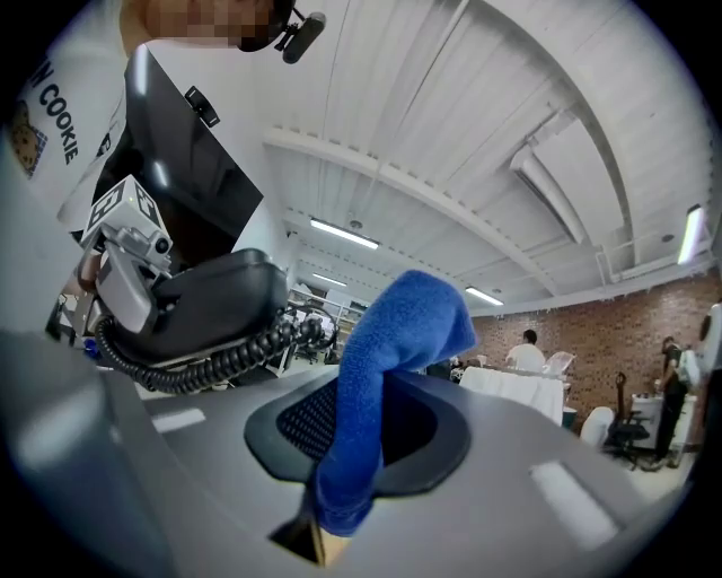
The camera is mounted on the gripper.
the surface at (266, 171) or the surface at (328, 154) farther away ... The surface at (266, 171)
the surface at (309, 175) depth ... 213 centimetres
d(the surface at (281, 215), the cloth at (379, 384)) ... 369 centimetres
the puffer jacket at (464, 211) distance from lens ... Not in view
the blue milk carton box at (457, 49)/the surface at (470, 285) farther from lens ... Blue milk carton box not visible
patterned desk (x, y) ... Not in frame
